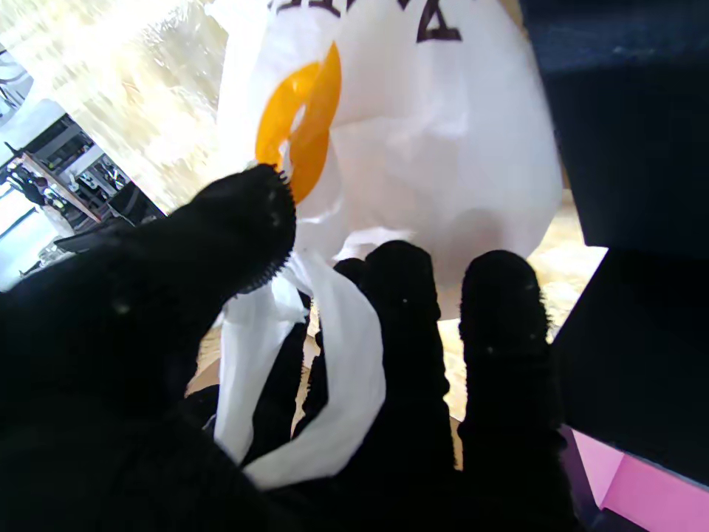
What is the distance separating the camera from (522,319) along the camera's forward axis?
0.380 feet

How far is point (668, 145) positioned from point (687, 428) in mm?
63

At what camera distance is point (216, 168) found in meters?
0.360

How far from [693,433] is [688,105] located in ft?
0.228

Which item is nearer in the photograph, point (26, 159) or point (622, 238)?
point (622, 238)

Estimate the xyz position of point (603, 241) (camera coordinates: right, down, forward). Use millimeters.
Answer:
(74, -7, 129)

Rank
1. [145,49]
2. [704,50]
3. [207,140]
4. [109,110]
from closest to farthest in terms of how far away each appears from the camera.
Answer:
[704,50] → [145,49] → [207,140] → [109,110]

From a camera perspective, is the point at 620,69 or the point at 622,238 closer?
the point at 620,69

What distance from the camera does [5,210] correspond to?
3.033m

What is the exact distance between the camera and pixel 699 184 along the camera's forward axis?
0.329ft

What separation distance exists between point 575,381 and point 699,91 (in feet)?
0.232

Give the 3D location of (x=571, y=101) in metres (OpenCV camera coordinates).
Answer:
(0.051, -0.039, 0.103)

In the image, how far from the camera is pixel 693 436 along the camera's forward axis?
0.309 feet

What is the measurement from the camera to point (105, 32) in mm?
287

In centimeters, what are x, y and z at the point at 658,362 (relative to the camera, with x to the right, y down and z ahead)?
(7.5, 2.4, 10.7)

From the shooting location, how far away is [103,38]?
0.300 metres

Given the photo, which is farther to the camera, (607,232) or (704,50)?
(607,232)

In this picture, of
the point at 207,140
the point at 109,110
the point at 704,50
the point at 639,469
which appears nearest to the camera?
the point at 704,50

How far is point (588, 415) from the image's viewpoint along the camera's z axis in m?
0.106

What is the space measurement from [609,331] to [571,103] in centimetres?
6.2

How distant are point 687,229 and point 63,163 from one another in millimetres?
3939

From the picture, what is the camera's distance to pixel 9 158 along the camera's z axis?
2879mm
